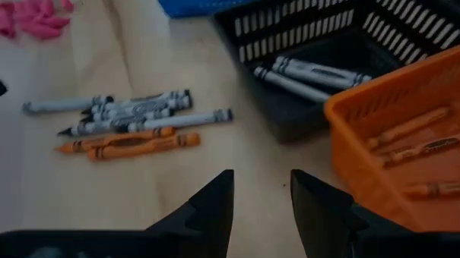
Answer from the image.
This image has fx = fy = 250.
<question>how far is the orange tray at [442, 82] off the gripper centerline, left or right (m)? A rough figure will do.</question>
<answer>0.11 m to the right</answer>
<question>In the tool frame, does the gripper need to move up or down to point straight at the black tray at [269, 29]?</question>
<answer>up</answer>
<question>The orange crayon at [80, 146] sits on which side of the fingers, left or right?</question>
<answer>left</answer>
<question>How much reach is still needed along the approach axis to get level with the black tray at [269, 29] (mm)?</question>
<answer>124 mm</answer>
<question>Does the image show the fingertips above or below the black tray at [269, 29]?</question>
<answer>below</answer>
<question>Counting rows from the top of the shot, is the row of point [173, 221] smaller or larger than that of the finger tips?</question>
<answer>larger</answer>
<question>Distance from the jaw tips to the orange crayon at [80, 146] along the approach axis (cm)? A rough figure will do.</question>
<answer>7 cm</answer>
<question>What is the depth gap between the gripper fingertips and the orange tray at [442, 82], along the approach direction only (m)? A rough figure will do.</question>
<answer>0.06 m</answer>
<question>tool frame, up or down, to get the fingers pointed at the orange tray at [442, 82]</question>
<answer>up</answer>
